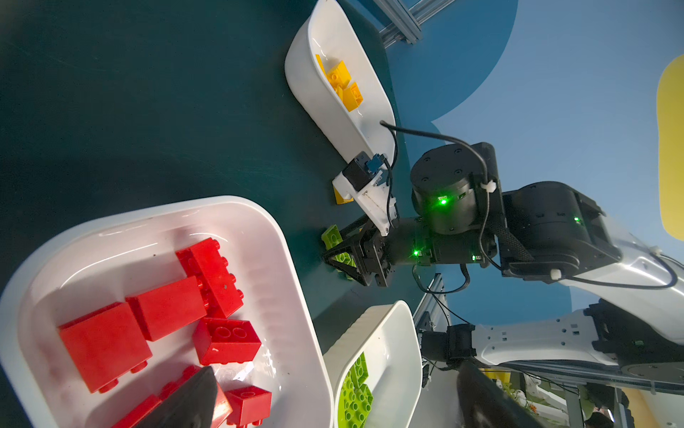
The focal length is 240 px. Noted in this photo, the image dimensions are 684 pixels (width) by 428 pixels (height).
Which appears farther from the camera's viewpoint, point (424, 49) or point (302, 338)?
point (424, 49)

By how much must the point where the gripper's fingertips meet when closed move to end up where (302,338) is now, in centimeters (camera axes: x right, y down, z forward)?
(-3.5, 4.8, 14.5)

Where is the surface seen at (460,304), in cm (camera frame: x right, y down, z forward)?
(41.9, 23.1, 82.2)

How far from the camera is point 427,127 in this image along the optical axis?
2.383 feet

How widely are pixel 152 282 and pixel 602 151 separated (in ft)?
2.88

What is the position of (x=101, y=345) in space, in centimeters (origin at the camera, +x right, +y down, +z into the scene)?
(-14.3, 6.3, 14.4)

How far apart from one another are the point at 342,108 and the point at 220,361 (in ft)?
1.02

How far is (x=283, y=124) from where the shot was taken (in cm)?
32.8

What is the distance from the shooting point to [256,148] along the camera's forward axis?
28.7 cm

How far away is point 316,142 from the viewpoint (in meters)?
0.38

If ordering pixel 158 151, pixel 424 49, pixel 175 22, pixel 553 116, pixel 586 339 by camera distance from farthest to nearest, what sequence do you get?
1. pixel 424 49
2. pixel 553 116
3. pixel 586 339
4. pixel 175 22
5. pixel 158 151

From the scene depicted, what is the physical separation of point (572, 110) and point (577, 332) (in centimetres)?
48.2

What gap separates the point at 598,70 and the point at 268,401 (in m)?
0.86

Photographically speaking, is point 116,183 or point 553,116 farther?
point 553,116

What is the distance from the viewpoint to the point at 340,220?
0.40 meters

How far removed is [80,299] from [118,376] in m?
0.06

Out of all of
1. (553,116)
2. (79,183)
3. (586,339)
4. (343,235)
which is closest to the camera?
(79,183)

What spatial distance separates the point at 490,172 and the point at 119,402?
0.32m

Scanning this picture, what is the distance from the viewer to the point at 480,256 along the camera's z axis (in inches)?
9.81

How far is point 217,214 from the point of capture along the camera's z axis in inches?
7.85

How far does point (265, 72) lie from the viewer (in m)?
0.32

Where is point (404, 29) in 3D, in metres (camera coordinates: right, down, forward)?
(0.172, -0.490, 0.622)

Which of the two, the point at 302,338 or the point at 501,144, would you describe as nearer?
the point at 302,338

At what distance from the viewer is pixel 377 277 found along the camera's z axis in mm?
298

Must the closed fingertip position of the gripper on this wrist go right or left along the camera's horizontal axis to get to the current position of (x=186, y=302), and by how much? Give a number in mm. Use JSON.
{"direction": "left", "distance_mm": 113}

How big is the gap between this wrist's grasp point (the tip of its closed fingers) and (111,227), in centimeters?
13.8

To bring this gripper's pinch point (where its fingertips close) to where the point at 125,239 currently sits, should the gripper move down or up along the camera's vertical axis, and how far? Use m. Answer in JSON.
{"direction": "up", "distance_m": 0.046}
